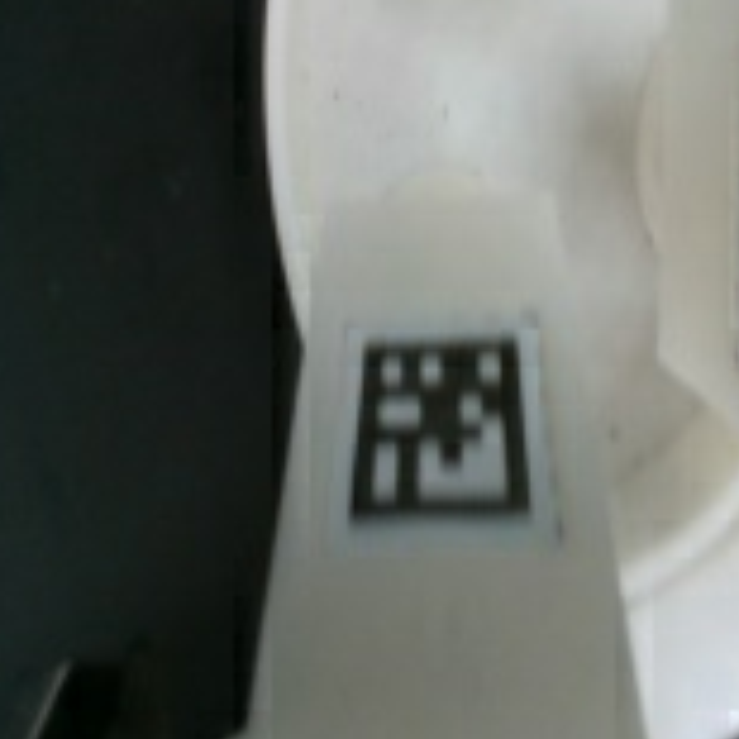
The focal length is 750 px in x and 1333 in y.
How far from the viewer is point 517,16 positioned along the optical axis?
0.138m

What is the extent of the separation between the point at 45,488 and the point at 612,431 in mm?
119

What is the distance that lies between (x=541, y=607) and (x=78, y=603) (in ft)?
0.421

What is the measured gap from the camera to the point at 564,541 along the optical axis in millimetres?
76

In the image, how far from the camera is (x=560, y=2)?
13.7 cm

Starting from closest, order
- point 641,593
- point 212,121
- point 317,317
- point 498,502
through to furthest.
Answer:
point 498,502 < point 317,317 < point 641,593 < point 212,121

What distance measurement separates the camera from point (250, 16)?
15.1 cm

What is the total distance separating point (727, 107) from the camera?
10.5cm

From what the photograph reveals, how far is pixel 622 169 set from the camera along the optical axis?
14.1 cm

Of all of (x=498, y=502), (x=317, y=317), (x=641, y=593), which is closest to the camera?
(x=498, y=502)

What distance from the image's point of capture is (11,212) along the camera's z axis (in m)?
0.159

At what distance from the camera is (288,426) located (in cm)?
16.3

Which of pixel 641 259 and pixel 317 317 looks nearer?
pixel 317 317

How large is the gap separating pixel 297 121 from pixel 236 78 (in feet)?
0.088

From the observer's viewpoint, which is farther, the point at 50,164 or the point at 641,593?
the point at 50,164

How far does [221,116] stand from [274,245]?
0.058 ft

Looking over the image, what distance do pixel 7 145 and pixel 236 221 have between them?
4.6 centimetres

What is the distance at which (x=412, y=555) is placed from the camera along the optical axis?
77 mm

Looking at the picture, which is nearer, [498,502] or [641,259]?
[498,502]

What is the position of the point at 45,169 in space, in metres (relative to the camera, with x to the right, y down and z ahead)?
(-0.065, -0.023, 0.157)

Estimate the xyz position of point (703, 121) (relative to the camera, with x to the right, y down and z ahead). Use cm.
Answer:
(5.1, -2.1, 11.1)

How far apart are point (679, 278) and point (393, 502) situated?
63 millimetres

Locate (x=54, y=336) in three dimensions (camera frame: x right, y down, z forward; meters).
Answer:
(-0.065, -0.004, 0.163)
